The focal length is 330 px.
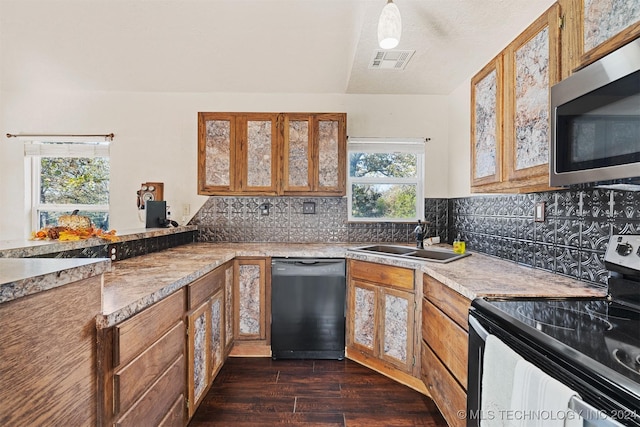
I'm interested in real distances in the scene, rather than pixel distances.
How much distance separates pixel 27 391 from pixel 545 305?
1552 mm

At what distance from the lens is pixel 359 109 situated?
3.25 meters

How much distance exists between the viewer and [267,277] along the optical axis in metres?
2.62

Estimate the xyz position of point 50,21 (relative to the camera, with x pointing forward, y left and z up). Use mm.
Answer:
(2676, 2196, 1564)

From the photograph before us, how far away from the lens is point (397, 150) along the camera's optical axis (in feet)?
10.7

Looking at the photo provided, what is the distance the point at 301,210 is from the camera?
3229 mm

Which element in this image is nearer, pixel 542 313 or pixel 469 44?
pixel 542 313

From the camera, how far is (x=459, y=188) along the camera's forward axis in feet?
9.75

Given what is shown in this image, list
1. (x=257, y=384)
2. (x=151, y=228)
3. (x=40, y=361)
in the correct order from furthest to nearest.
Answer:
(x=151, y=228), (x=257, y=384), (x=40, y=361)

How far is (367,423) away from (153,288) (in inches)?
54.2

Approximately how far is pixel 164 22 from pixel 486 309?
3014 millimetres

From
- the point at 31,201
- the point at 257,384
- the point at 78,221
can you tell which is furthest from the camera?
the point at 31,201

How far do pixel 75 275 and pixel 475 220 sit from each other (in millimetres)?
2593

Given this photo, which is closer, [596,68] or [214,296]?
[596,68]

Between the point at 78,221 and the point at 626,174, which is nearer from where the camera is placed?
the point at 626,174

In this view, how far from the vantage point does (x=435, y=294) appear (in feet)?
6.15

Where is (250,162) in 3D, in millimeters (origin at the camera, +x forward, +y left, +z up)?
(2877, 609, 447)

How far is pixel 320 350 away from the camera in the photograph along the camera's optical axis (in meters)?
2.57

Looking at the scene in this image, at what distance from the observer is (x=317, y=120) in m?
2.86

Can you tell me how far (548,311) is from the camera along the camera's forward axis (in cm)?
112

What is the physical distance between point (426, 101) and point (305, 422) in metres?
2.90

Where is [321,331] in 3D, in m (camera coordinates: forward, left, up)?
(2.57, -0.01, -0.92)

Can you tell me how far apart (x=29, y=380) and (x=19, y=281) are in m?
0.23
